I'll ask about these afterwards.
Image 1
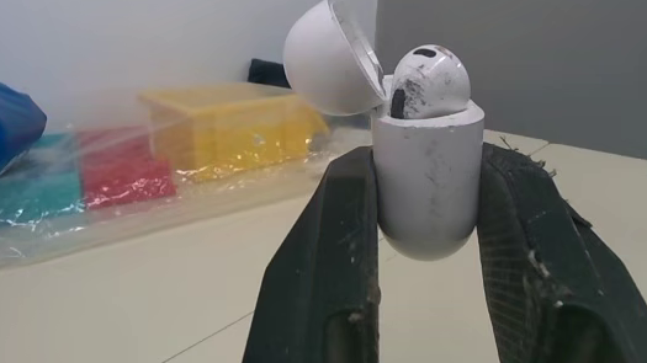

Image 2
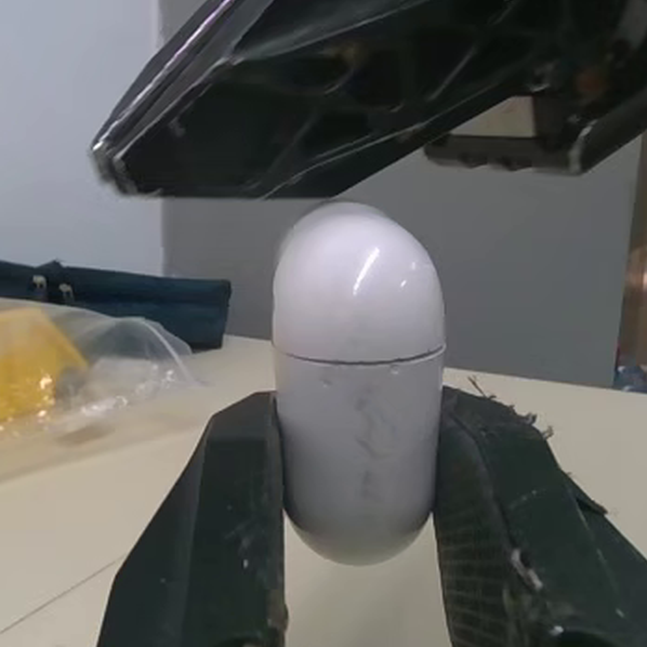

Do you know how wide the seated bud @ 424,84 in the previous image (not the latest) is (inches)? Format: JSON {"estimate_in": 0.5}
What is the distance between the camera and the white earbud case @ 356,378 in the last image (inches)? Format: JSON {"estimate_in": 3.2}
